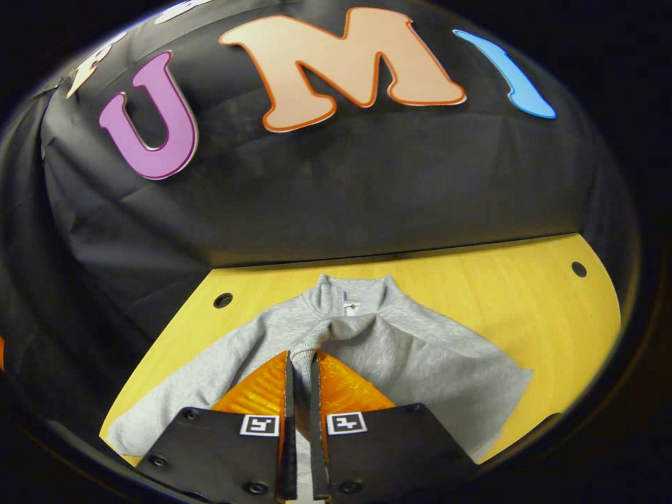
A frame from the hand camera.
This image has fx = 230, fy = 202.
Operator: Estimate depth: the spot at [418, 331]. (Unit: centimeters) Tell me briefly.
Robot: Its depth is about 30.2 centimeters.
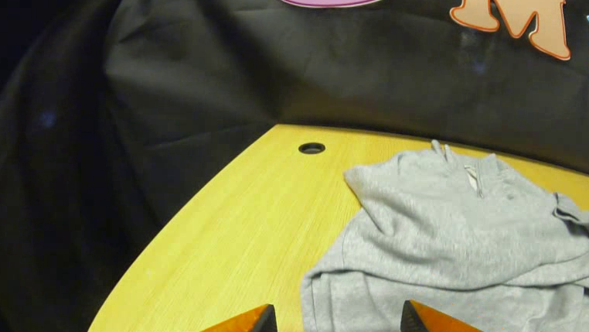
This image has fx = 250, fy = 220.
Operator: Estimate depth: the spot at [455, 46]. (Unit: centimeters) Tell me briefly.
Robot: Its depth is about 38.0 centimeters.
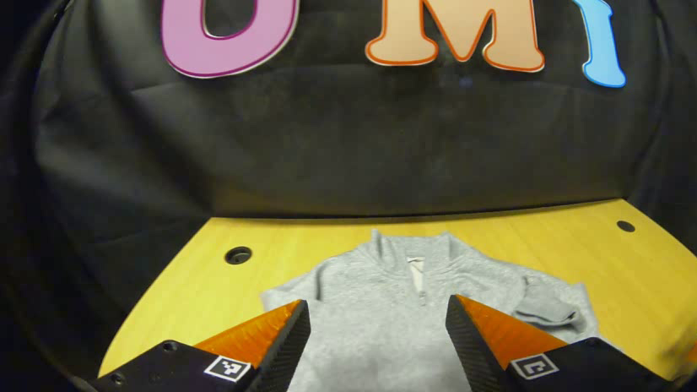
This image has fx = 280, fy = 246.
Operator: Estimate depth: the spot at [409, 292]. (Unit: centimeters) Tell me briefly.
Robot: Its depth is about 33.2 centimeters.
